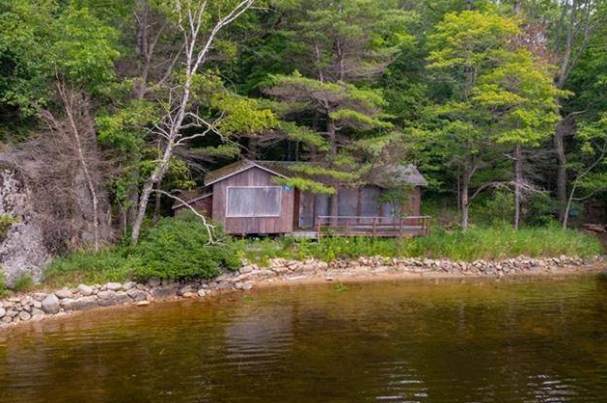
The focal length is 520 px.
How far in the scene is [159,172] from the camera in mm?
17343

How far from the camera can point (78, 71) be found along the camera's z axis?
1631 centimetres

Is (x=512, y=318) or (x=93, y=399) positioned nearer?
(x=93, y=399)

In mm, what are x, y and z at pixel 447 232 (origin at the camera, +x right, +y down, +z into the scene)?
(6371, 1400, 22831)

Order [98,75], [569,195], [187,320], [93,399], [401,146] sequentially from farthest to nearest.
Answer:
[569,195] > [401,146] > [98,75] > [187,320] > [93,399]

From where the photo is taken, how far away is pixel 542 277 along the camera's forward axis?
2048 centimetres

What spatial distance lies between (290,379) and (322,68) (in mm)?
15039

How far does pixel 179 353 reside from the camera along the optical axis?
1104cm

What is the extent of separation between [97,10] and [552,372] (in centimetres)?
1926

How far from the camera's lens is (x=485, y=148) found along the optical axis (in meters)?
24.2

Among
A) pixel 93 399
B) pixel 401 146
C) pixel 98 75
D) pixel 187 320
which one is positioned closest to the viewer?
pixel 93 399

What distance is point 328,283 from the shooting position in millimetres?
18219

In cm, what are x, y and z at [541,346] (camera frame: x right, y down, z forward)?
(564, 344, 1208)

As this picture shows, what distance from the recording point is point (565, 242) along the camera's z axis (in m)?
23.2

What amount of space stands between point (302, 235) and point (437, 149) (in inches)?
301

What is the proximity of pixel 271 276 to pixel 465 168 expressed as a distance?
10.8 m

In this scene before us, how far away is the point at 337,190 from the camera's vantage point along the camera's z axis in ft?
74.0

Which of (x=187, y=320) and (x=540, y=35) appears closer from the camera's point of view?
(x=187, y=320)

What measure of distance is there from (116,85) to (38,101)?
8.23 ft

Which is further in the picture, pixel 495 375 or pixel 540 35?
pixel 540 35

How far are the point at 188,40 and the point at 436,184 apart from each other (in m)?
13.5

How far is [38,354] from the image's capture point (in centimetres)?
1089

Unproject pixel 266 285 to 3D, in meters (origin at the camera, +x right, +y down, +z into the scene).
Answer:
(-1.24, 2.88, 17.56)
